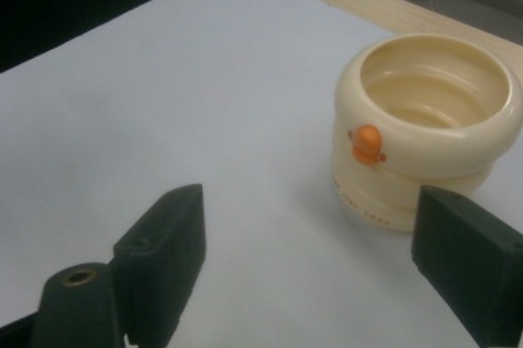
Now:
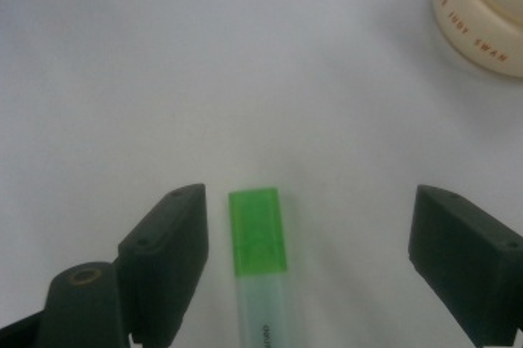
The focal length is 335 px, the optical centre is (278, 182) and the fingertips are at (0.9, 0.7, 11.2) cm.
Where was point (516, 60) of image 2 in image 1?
[395, 224]
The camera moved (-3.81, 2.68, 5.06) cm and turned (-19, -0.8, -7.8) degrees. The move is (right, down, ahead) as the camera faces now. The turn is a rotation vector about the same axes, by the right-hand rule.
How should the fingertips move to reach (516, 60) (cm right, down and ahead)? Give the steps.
Same point in image 1: (395, 224)
Lens distortion: small
Without the rotation = (395, 224) rotated by (19, 0.8, 7.8) degrees = (402, 128)
Disparity in x = 402 − 516 = -114 px
Pixels from centre = 402 − 278 = 124 px
Depth = (focal length × move right − pixels from centre × move ahead) ÷ disparity = (335 × (-3.81) − 124 × 5.06) ÷ (-114) = (-1276.35 − 627.44) ÷ (-114) = -1903.79 ÷ (-114) = 16.7 cm
Right of the camera ≈ 12.0 cm
Down from the camera ≈ -6.2 cm
From the fingertips = (right, down, depth) − fingertips = (12.0, -6.2, 16.7) − (0.9, 0.7, 11.2) = (11.1, -6.9, 5.5) cm
Between the fingers? no
